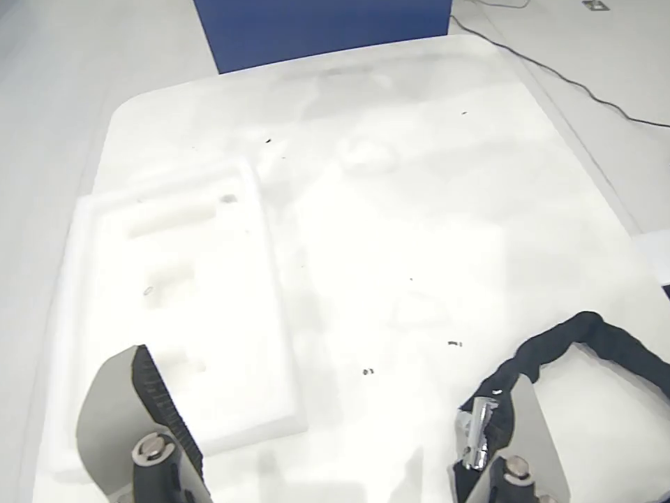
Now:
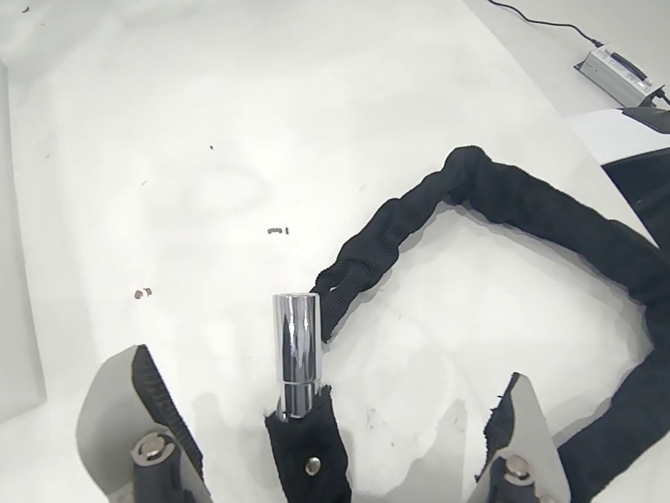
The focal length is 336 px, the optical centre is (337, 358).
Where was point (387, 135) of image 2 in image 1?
[529, 285]
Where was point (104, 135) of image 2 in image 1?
[338, 258]
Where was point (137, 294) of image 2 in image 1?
[365, 371]
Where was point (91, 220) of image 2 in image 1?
[333, 317]
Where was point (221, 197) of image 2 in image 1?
[418, 315]
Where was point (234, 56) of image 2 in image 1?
[424, 211]
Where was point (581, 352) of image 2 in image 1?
[655, 457]
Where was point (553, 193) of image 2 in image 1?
[646, 352]
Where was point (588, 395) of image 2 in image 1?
[657, 486]
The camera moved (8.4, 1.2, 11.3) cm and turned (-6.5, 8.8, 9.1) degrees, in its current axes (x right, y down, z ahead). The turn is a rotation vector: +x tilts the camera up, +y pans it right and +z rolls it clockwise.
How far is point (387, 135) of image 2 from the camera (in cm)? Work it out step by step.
In image 1: (529, 285)
Lens distortion: small
Without the rotation = (529, 285) rotated by (6.5, -8.8, -9.1) degrees = (455, 226)
Parallax in y = 226 - 135 = 91 px
Pixels from centre = 226 - 358 = -132 px
Depth = (focal length · move down - pixels from centre · move ahead) / parallax = (336 · 1.2 - (-132) · 11.3) / 91 = (403.2 - (-1491.6)) / 91 = 1894.8 / 91 = 20.8 cm
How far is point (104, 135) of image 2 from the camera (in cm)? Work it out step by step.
In image 1: (338, 258)
Lens distortion: too large to triangulate
Depth ≈ 20.8 cm
